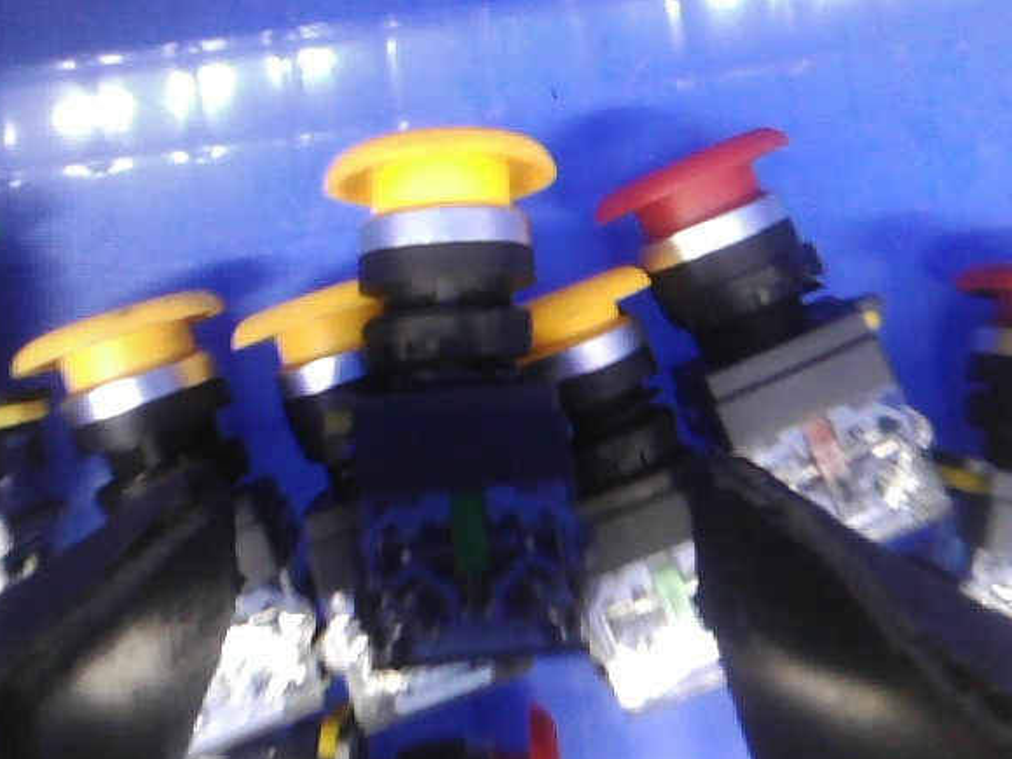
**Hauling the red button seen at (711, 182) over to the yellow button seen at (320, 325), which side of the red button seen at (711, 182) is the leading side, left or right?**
left

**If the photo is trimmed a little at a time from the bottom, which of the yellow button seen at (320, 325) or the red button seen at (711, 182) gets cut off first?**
the yellow button

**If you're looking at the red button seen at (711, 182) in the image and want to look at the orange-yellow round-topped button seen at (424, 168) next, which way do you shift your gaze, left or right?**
left

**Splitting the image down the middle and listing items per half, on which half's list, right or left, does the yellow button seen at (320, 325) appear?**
left

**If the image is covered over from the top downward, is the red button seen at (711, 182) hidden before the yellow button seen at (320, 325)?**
yes

